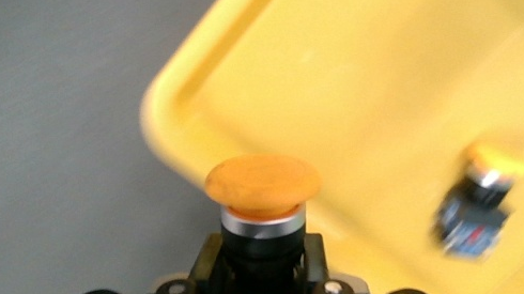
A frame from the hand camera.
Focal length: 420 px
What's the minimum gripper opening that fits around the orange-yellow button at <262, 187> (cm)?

Roughly 3.9 cm.

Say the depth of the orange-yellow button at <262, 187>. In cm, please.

It's about 13.8 cm away.

